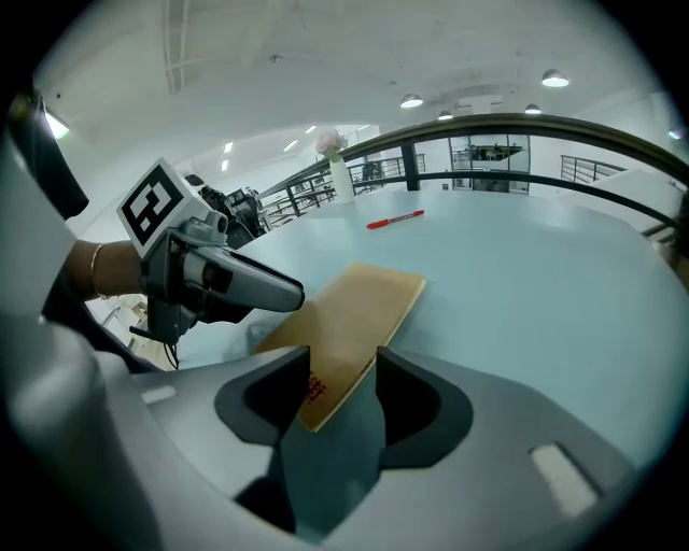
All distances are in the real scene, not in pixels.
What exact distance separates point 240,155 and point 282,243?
709.4cm

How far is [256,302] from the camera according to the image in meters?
0.133

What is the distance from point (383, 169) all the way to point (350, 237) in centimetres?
606.7

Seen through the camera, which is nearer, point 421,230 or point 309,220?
point 421,230

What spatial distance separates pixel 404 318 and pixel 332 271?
0.458ft

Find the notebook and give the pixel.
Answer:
(355, 307)

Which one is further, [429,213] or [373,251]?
[429,213]

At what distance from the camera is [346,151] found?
865 mm

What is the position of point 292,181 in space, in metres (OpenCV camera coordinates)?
(-0.544, -0.917, 1.521)

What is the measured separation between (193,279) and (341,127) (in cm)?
726.2

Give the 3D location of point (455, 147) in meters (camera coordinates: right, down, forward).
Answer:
(4.681, -5.163, 5.128)

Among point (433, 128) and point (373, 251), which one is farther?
point (433, 128)

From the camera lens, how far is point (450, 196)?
44.0cm

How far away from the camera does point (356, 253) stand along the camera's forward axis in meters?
0.284

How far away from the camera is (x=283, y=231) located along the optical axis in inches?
23.20

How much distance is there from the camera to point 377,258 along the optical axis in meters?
0.250

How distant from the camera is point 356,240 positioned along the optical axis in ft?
1.085

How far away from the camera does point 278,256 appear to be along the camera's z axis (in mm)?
385
